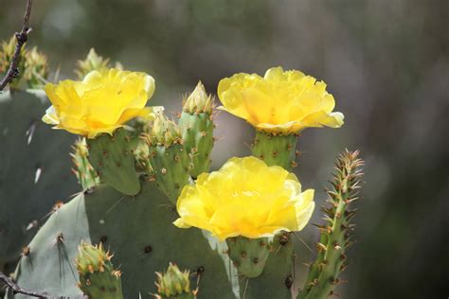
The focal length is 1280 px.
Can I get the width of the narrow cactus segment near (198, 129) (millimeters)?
Approximately 19 mm.
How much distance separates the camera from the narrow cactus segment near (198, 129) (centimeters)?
Somewhere near 77.4 cm.
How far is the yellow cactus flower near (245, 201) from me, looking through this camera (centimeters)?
68.4 cm or so.
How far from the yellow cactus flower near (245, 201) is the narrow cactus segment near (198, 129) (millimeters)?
About 102 mm.
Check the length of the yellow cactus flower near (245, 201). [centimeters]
Estimated 7.3 cm.
